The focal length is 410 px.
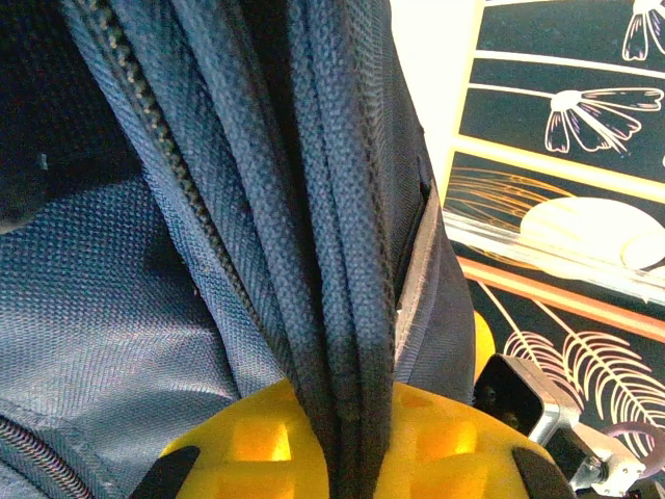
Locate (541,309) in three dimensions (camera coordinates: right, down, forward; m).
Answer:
(0.442, 0.120, 0.854)

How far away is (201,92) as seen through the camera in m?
0.06

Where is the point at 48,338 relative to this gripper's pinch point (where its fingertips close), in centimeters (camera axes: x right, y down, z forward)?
(-6.7, -1.4, 0.1)

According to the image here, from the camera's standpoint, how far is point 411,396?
8.1cm

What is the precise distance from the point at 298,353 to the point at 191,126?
0.140 feet

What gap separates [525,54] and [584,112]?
0.413 feet

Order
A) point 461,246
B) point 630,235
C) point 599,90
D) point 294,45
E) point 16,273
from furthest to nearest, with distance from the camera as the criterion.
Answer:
point 461,246 > point 630,235 > point 599,90 > point 16,273 > point 294,45

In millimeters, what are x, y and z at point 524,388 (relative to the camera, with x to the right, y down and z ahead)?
(94, 66, 198)

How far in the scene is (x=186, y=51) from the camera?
61 mm

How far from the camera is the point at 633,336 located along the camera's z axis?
2.648ft

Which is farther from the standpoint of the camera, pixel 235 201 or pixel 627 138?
pixel 627 138

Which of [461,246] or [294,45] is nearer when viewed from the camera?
[294,45]

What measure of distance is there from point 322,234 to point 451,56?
1.979ft

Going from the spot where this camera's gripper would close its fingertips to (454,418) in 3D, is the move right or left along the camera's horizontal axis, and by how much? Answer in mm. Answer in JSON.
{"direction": "right", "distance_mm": 20}

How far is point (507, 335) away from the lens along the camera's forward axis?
0.84m

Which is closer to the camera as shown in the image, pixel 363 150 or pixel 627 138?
pixel 363 150

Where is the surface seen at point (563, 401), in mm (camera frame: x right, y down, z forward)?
(108, 70, 189)

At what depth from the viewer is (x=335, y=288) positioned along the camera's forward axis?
0.236 ft

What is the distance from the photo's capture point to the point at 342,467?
79 mm

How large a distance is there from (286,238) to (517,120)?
0.66 metres

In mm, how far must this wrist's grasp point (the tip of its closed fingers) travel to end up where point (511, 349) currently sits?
836

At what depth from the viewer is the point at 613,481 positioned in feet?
0.63

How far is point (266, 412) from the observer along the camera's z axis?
0.07 metres

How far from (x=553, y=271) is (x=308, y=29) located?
3.102 ft

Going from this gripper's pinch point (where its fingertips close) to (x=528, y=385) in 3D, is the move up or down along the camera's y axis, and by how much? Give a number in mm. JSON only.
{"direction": "down", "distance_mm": 30}

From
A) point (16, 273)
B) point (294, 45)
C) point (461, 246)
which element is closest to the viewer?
point (294, 45)

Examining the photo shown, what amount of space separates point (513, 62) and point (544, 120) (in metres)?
0.11
